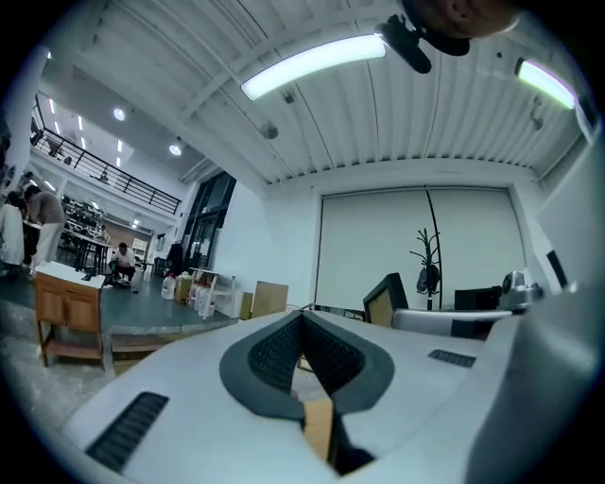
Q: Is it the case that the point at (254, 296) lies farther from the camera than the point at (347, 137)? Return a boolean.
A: True
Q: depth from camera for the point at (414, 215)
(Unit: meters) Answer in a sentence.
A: I'd say 1.84 m.
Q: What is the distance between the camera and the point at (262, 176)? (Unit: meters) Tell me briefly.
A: Maybe 2.72 m.
